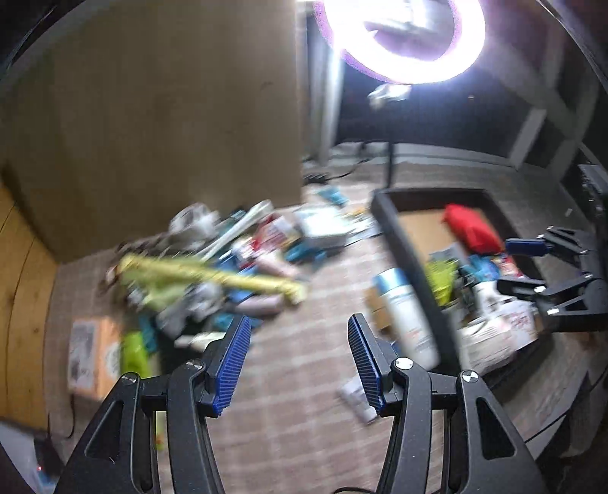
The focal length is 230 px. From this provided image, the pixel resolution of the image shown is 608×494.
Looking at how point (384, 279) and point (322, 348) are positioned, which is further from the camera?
point (384, 279)

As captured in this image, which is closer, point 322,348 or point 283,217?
point 322,348

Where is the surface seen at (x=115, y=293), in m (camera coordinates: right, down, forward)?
(-0.296, 0.057, 0.284)

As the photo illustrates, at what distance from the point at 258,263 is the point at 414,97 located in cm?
52.1

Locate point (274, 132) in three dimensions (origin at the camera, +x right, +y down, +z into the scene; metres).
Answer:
(-0.038, -0.179, 0.299)

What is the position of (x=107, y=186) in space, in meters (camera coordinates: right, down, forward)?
(-0.306, -0.113, 0.262)

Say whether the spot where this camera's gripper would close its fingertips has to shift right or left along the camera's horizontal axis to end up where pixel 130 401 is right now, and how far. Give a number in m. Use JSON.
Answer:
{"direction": "left", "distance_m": 0.055}

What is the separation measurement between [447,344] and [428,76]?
15.97 inches

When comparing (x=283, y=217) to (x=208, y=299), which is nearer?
(x=208, y=299)

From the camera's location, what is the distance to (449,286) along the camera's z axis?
10.89 inches

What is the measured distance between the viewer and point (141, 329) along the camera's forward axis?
243mm

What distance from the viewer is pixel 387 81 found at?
28.8 centimetres

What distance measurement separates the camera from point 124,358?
0.221m

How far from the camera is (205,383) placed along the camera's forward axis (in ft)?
0.223

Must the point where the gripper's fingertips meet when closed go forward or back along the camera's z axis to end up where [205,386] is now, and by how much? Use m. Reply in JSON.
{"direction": "back", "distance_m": 0.064}

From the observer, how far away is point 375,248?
0.351 metres

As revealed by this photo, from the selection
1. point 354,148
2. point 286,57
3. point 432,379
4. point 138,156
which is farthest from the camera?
point 354,148

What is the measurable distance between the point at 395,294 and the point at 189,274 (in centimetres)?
25.9

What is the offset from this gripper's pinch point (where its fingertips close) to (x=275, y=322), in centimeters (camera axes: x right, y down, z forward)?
(-3.2, 4.6, 15.1)

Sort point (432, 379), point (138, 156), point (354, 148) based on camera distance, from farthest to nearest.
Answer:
point (354, 148)
point (138, 156)
point (432, 379)

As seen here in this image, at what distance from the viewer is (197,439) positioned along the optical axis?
42 millimetres

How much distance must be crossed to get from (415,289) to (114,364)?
0.414 metres

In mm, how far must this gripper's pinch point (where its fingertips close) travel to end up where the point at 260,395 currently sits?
164

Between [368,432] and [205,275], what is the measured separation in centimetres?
27.3

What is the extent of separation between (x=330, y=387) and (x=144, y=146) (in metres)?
0.399

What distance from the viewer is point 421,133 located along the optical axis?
0.508 m

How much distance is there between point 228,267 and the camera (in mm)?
301
